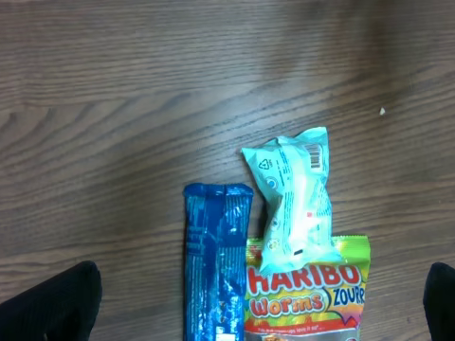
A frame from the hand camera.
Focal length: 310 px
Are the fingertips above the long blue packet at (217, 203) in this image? No.
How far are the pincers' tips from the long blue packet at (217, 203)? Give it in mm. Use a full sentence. The long blue packet at (217, 203) is located 182 mm from the end effector's fingertips.
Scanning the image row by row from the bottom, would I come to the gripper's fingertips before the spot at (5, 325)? No.
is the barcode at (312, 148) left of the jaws No.
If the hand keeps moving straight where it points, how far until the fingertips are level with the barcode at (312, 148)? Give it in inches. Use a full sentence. The gripper's remaining advance to be level with the barcode at (312, 148) is 7.4 in.
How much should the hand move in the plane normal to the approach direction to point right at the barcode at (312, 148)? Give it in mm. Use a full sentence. The sideways and vertical offset from the gripper's axis to the barcode at (312, 148) is 49 mm right and 32 mm down.
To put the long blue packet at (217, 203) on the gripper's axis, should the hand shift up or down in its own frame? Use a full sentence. To aim directly at the long blue packet at (217, 203), the end effector must shift, in its own frame, down.
